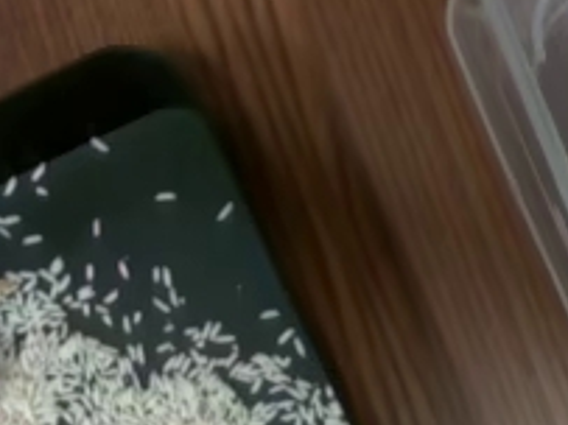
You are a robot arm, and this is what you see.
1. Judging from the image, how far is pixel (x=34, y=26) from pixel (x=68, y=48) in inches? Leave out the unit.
0.6
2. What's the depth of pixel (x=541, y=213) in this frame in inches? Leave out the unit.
12.2
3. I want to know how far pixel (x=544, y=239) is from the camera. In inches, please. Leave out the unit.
12.2
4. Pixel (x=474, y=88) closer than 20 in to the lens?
Yes.
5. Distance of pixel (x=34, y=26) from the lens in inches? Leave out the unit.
14.3
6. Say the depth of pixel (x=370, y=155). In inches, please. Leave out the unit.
13.0
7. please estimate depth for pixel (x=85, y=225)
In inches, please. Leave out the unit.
13.7
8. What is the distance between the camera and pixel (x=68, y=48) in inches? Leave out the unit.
14.1
